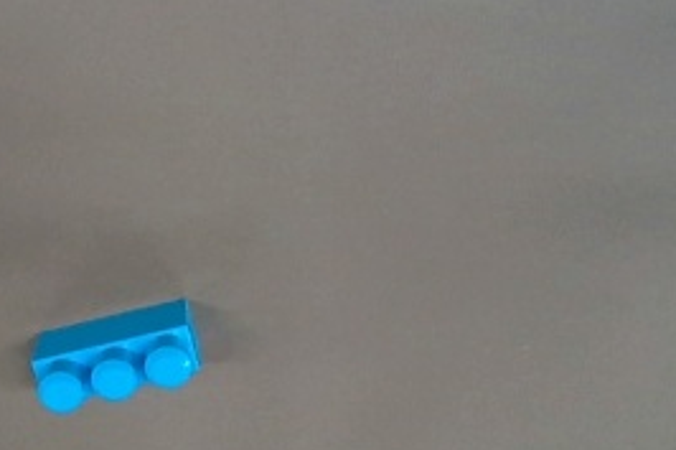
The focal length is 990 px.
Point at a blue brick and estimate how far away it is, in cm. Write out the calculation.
Position in the image: (118, 354)
Edges: (36, 376), (196, 338)
Apparent size = √((196 − 36)² + (376 − 338)²) = 164 px
Actual size ≈ 9.6 cm
Depth = focal length × actual size / apparent size = 990 × 9.6 / 164 = 58.0 cm
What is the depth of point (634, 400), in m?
0.647
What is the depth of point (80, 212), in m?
0.589
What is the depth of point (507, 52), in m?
0.568
